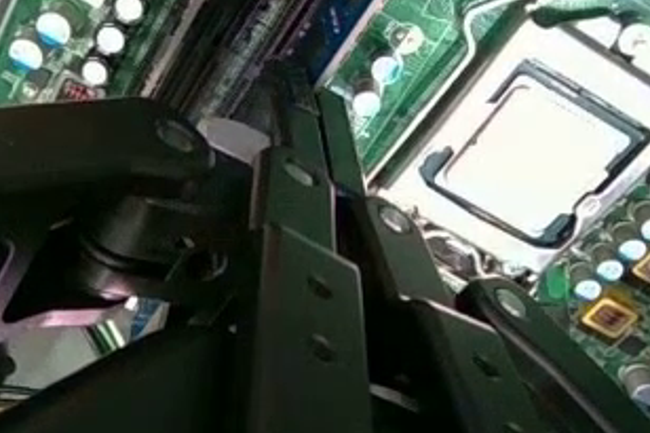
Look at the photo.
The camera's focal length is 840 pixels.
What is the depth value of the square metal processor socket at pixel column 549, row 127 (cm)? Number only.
18.5
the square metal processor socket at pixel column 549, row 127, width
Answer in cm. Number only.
5.4
